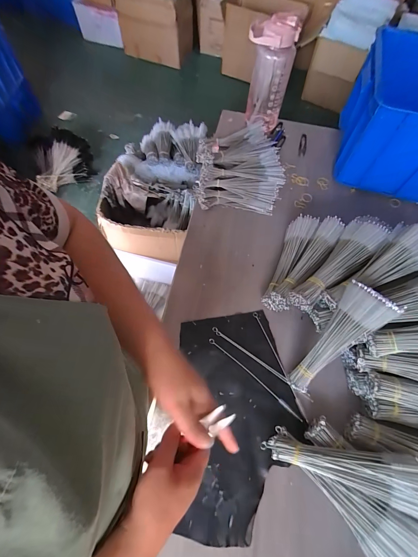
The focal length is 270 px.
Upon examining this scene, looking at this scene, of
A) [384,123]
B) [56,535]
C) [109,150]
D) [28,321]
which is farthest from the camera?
[109,150]

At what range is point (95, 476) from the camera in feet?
0.538

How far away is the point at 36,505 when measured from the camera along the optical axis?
0.124 meters

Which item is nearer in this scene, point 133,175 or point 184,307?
point 184,307

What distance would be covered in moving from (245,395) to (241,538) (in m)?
0.219

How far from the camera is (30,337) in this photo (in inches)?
6.57

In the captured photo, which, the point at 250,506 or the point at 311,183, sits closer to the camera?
the point at 250,506

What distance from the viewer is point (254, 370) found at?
1.866 ft

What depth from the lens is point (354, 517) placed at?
43.1 cm

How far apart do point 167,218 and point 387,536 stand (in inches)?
44.73

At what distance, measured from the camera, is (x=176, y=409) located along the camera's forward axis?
0.296 meters

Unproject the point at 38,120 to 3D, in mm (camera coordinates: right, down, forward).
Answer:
(-980, -904, 1549)

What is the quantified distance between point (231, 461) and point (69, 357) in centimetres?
43.9

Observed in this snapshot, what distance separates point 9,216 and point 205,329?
454 millimetres

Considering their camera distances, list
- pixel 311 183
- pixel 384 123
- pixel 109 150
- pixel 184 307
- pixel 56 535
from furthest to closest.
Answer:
pixel 109 150, pixel 311 183, pixel 384 123, pixel 184 307, pixel 56 535

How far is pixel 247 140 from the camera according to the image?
0.815 metres

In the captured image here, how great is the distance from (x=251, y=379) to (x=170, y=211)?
861 millimetres

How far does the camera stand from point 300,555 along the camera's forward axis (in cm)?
44.3

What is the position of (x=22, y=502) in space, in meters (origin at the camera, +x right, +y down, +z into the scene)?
(-0.082, 0.099, 0.119)

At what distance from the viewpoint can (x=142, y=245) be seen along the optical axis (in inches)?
43.55

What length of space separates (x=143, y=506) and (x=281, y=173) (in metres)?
0.732

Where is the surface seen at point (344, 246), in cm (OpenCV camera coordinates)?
(29.1, -6.9, 58.1)

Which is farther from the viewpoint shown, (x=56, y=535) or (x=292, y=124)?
(x=292, y=124)
